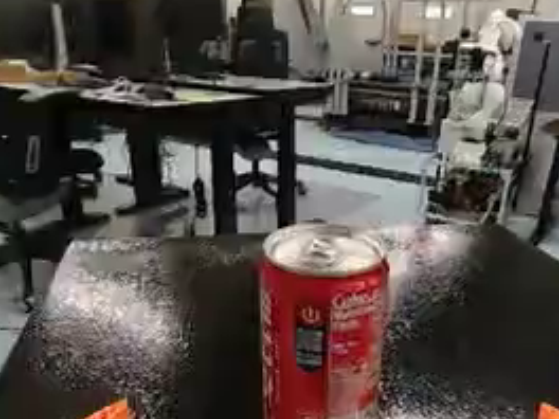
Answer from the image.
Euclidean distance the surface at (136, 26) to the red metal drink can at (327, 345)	223 centimeters
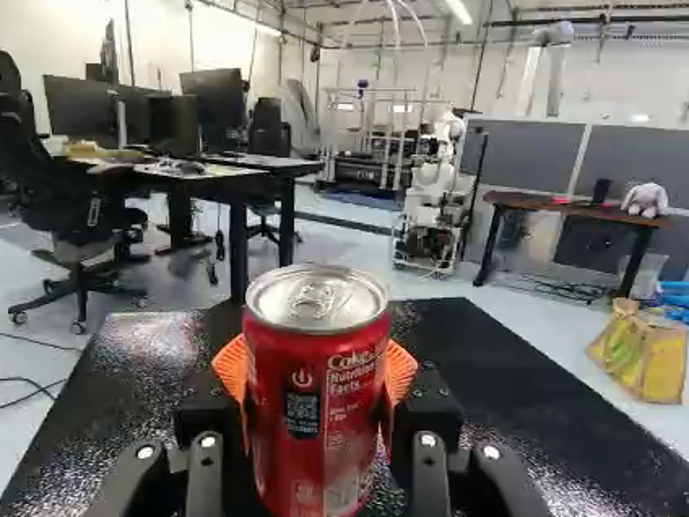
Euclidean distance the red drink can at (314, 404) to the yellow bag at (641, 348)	216 centimeters
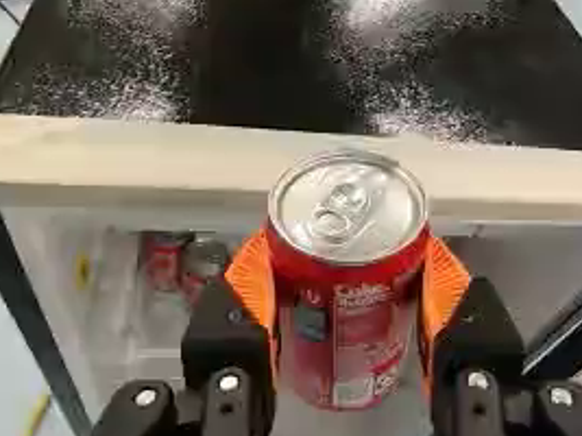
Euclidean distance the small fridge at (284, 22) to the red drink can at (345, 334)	29 centimeters
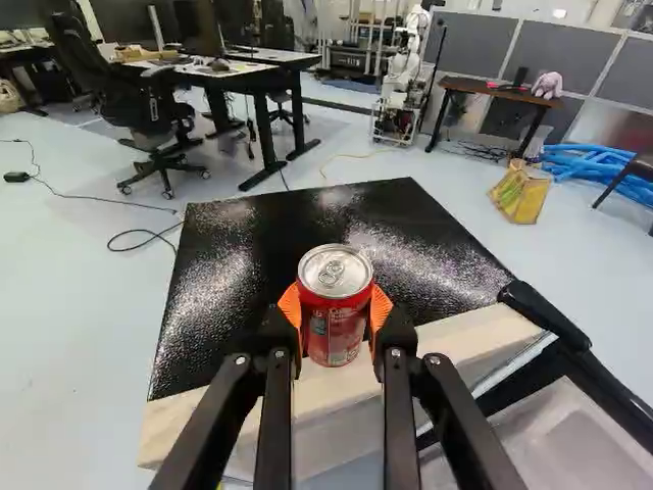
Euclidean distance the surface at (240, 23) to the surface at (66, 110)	337 centimeters
